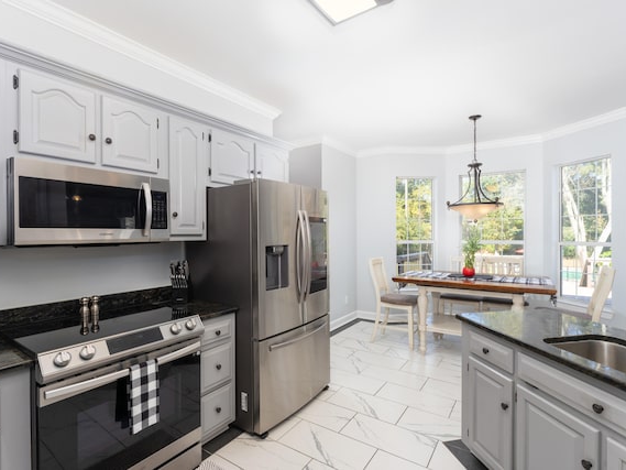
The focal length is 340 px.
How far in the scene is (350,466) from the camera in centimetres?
211

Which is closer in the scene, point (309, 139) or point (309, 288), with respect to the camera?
point (309, 288)

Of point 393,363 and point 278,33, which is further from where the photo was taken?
point 393,363

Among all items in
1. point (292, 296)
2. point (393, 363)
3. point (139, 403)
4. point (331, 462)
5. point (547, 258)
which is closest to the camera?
point (139, 403)

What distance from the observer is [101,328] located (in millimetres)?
1875

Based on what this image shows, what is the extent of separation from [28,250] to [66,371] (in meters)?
0.96

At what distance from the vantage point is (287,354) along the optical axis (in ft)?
8.42

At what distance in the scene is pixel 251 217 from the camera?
238 centimetres

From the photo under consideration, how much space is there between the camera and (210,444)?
2340mm

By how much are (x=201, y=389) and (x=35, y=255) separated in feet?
4.33

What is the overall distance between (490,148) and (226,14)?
434 centimetres

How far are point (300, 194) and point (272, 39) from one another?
3.60 ft

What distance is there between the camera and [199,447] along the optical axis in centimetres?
213

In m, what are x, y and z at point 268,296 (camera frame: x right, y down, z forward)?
(-0.32, 0.44, 2.43)

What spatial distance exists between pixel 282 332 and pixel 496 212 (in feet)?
13.2

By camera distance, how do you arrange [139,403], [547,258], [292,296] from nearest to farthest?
[139,403] → [292,296] → [547,258]

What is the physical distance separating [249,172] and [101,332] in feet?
5.62

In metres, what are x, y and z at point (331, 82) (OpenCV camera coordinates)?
(0.17, -1.34, 2.94)

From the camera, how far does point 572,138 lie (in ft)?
13.9

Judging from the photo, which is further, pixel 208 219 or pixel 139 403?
pixel 208 219

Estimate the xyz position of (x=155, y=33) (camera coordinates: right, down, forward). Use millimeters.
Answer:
(-1045, -1339, 2252)

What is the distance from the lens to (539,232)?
15.1 ft

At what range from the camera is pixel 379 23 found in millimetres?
2125
